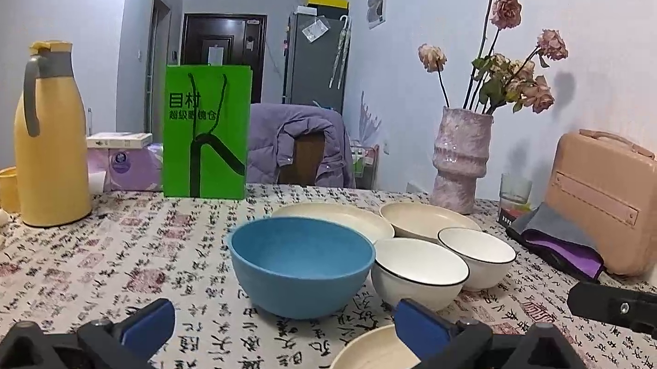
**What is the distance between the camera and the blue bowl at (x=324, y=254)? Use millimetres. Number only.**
409

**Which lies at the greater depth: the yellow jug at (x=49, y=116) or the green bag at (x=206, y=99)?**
green bag

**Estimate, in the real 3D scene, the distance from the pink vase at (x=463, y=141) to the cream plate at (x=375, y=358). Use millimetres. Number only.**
587

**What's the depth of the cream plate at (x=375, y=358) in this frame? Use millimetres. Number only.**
284

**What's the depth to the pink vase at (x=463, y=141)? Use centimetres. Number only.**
68

